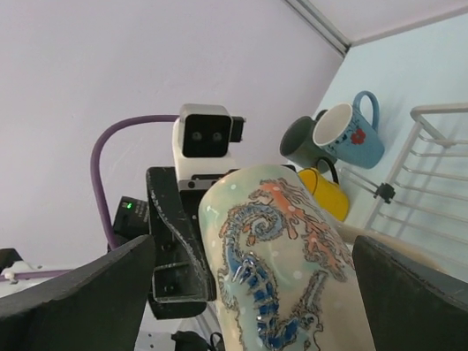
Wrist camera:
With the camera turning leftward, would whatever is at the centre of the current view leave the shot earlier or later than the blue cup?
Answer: later
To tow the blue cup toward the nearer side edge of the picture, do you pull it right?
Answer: yes
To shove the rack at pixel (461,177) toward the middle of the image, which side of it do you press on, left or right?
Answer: right
